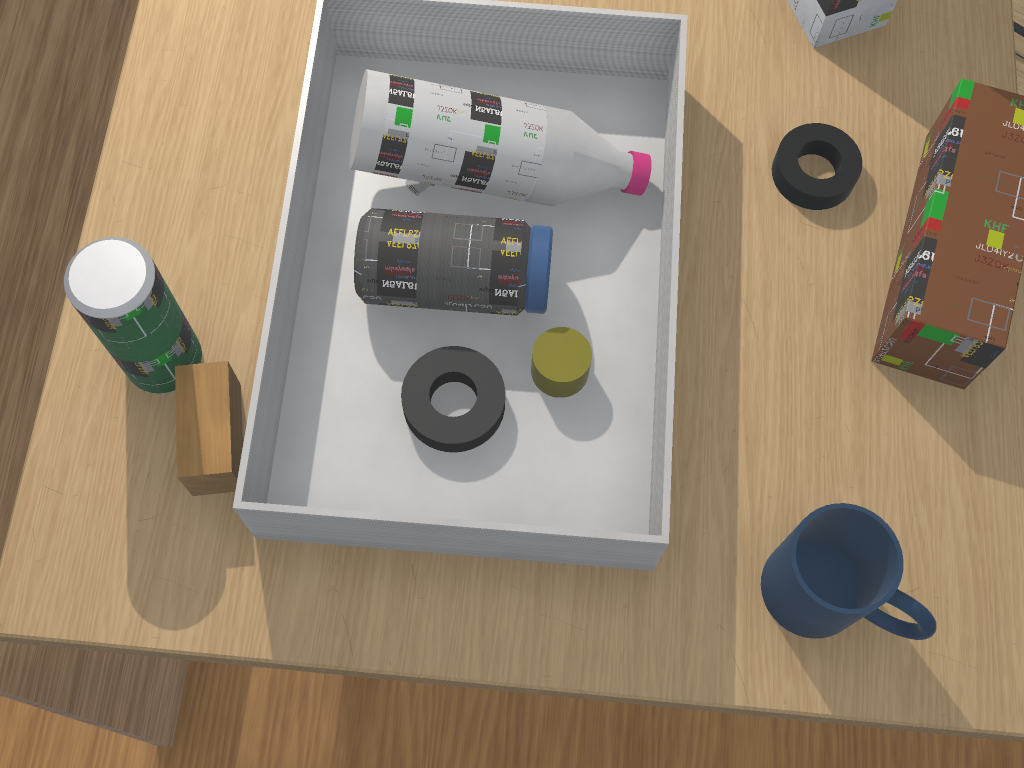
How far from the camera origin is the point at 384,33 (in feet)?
2.96

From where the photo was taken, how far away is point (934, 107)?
0.93 meters

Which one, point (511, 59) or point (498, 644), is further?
point (511, 59)

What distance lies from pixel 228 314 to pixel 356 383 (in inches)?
4.16

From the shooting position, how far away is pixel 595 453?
0.82 meters

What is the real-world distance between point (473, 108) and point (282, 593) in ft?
1.12

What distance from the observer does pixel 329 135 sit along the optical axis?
907 mm

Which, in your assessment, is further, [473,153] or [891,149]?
[891,149]

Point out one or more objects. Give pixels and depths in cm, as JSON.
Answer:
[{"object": "bottle", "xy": [485, 143], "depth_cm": 81.9}, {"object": "cylinder", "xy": [561, 362], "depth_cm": 81.3}]

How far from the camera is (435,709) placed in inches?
63.37

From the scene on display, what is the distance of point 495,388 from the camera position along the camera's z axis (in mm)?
817

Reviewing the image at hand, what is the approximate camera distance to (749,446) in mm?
829

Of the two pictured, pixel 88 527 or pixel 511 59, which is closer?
pixel 88 527

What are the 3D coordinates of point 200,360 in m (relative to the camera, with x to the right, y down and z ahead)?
(-0.213, -0.016, 0.838)

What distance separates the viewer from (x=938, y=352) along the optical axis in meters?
0.81

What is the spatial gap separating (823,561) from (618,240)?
26.5 cm

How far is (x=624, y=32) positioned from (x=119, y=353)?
1.364ft

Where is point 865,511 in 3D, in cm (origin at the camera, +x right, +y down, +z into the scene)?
(20.9, 7.5, 72.5)
